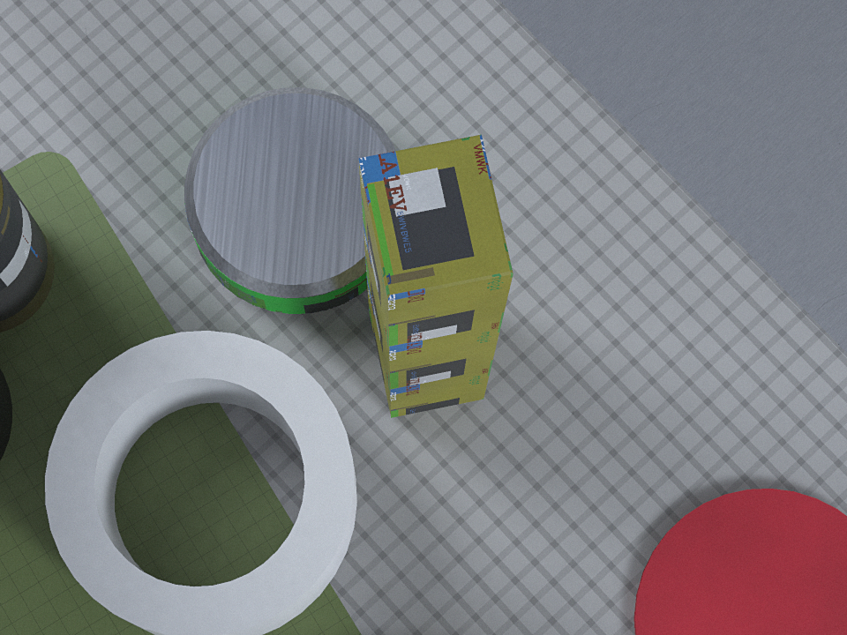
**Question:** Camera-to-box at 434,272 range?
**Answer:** Close to 53.1 centimeters.

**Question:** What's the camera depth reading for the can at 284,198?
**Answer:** Roughly 70.1 centimeters from the viewpoint.

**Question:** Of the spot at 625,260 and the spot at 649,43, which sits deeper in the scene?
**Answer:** It would be the spot at 649,43.

